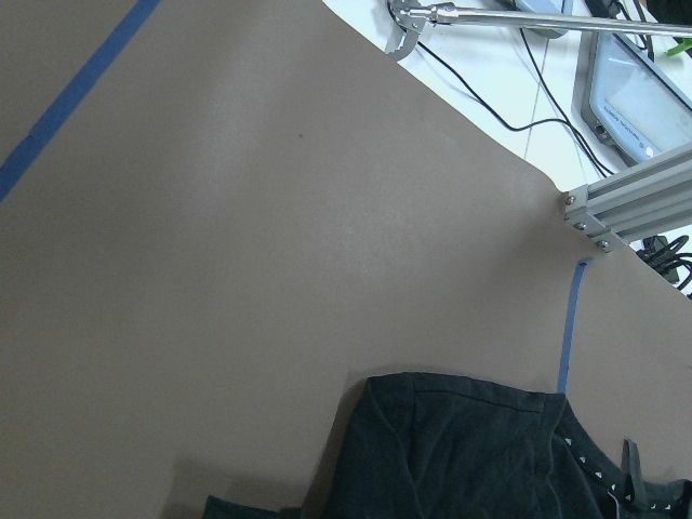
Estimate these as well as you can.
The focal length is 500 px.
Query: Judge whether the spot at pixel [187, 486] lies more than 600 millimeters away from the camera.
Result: nope
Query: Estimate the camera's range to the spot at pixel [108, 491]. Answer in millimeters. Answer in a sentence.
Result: The spot at pixel [108, 491] lies at roughly 232 millimeters from the camera.
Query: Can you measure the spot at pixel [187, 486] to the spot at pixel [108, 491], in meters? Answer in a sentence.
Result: The spot at pixel [108, 491] lies at a distance from the spot at pixel [187, 486] of about 0.036 meters.
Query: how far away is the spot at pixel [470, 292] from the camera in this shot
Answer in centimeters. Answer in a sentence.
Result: Measured from the camera, the spot at pixel [470, 292] is 38.2 centimeters away.
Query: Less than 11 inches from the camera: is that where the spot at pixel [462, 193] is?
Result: nope
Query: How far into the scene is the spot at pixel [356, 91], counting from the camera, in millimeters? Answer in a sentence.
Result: The range from the camera to the spot at pixel [356, 91] is 376 millimeters.
